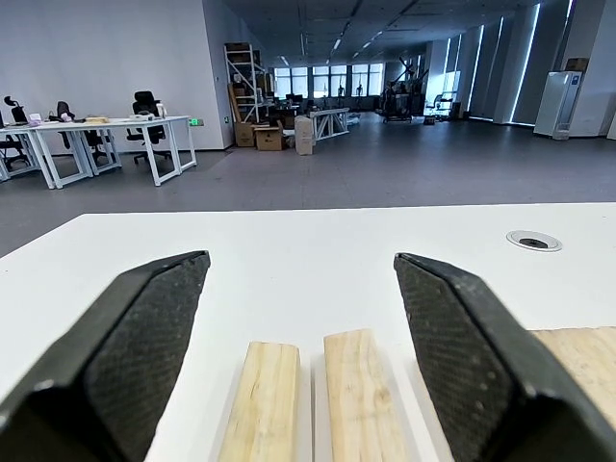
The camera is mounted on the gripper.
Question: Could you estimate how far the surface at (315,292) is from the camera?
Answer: ~30.4 cm

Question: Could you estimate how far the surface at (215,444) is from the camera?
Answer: ~17.3 cm

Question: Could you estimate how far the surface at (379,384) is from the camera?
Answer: ~17.0 cm

